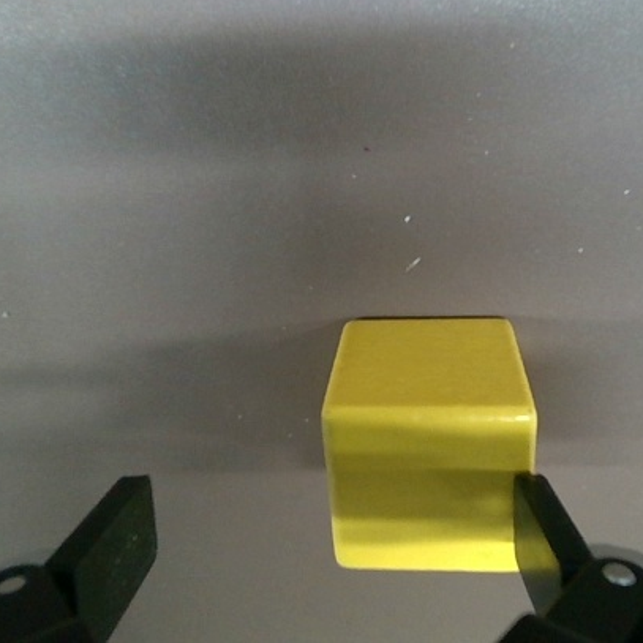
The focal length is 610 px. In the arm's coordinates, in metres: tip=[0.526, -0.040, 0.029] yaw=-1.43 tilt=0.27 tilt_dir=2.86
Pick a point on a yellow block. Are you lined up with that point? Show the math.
Yellow block: at (428, 413)
Spot straight below the gripper: (334, 488)
Gap right in the image ≈ 0.024 m
Gap up in the image ≈ 0.029 m
Image right, in the arm's axes = (cos(yaw), sin(yaw)) = (cos(-1.43), sin(-1.43)) = (0.140, -0.990)
Image up, in the arm's axes = (-sin(yaw), cos(yaw)) = (0.990, 0.140)
Move = gap right × image right + gap up × image up = 0.024 × (0.140, -0.990) + 0.029 × (0.990, 0.140) = (0.032, -0.020) m
New position = tip + move = (0.526, -0.040) + (0.032, -0.020) = (0.558, -0.060) m
Length of the move = √(0.032² + (-0.020)²) = 0.038 m
Lined up (within 0.02 m)? 0.038 ≥ 0.02, so no
